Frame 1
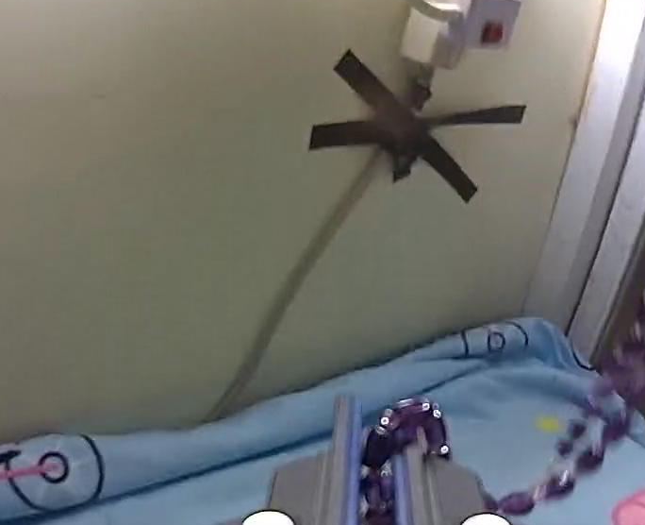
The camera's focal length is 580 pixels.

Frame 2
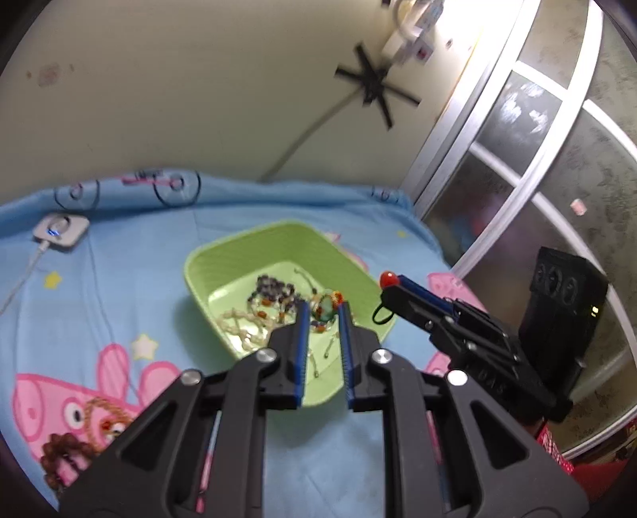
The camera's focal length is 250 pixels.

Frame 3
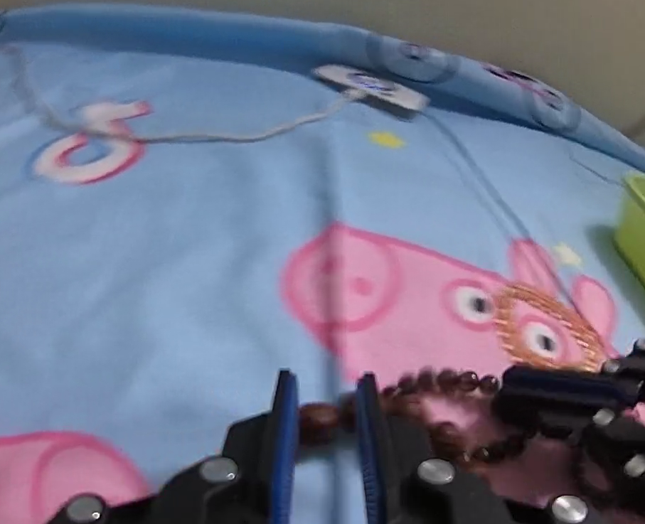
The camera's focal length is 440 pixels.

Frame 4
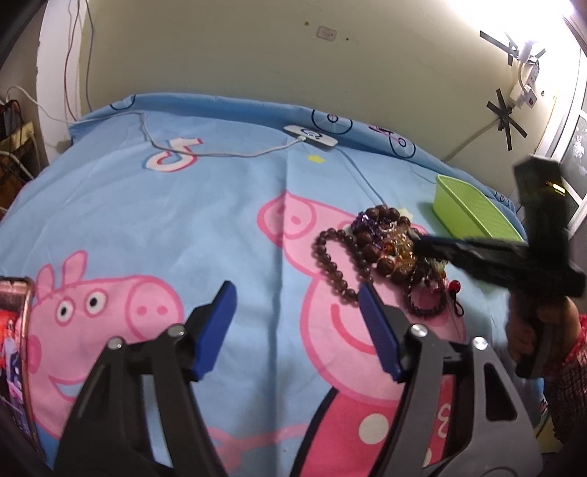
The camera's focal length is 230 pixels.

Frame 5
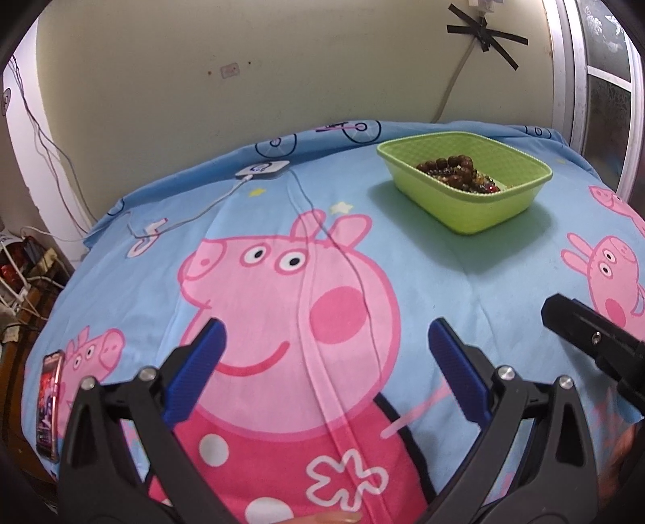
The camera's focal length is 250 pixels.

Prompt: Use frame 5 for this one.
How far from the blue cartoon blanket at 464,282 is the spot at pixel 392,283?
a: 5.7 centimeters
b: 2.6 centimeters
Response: a

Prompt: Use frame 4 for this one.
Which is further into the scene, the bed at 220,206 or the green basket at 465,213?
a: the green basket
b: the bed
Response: a

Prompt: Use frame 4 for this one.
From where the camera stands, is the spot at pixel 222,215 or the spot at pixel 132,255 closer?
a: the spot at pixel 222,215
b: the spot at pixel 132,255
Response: b

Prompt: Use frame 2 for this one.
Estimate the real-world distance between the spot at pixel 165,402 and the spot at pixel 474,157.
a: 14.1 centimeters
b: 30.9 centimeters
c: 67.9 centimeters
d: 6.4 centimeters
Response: c

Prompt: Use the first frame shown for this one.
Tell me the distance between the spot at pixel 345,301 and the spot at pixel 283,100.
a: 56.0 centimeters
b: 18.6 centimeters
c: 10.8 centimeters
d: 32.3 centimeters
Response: b

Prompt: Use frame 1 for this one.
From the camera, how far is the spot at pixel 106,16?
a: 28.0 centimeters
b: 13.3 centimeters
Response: a

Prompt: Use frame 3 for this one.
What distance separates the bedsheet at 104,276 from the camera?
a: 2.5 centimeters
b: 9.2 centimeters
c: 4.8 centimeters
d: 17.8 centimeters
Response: d

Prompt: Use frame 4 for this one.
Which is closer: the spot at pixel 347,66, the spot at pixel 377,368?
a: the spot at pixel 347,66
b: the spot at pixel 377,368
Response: b

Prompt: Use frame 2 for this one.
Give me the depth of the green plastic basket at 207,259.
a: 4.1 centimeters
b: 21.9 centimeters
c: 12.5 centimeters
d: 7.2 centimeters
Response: b

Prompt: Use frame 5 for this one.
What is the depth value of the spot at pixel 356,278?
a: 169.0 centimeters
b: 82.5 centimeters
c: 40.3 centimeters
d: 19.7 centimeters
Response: d

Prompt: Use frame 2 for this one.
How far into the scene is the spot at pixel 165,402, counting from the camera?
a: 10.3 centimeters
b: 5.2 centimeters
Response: b

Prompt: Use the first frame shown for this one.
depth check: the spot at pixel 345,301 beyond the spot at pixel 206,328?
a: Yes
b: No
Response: a

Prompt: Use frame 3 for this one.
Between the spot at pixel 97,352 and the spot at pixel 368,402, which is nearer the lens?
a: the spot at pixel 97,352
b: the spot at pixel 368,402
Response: b

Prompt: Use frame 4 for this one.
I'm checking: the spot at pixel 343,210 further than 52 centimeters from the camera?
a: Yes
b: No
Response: b

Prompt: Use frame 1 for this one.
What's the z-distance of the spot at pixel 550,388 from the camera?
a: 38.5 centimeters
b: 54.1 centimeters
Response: b

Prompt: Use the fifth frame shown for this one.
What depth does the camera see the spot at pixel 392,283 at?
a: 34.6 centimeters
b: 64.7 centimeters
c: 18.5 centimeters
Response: c

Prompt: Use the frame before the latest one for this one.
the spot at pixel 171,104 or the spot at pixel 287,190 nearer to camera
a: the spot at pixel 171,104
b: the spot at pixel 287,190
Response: b

